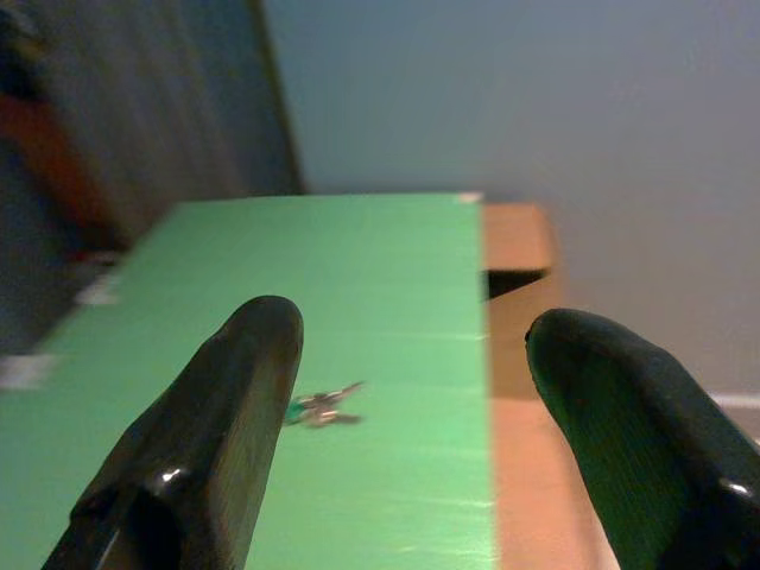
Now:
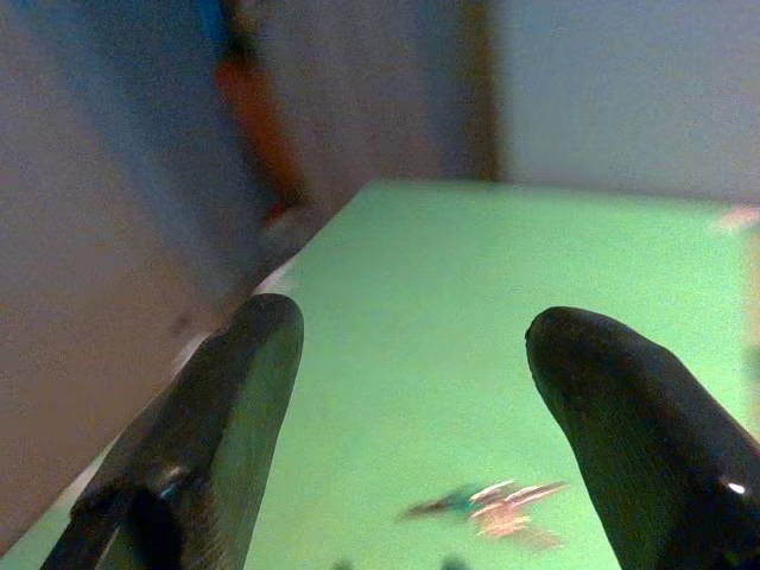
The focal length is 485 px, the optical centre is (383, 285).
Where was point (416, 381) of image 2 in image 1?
hidden
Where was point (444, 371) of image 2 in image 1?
hidden
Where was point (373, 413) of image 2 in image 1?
hidden
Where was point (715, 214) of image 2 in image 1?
[457, 192]
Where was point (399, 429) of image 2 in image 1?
hidden
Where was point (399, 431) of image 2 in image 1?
hidden
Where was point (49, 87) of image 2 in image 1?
out of view
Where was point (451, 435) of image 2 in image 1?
hidden
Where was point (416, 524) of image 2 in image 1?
hidden
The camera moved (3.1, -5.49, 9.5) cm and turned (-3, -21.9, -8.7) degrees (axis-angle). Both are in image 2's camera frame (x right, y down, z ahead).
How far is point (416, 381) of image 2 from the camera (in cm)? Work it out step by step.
Same point in image 1: hidden, so can't triangulate
Depth by eye ≈ 38.5 cm
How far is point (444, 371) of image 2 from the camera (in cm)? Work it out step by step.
Same point in image 1: hidden, so can't triangulate
Depth by eye ≈ 38.6 cm
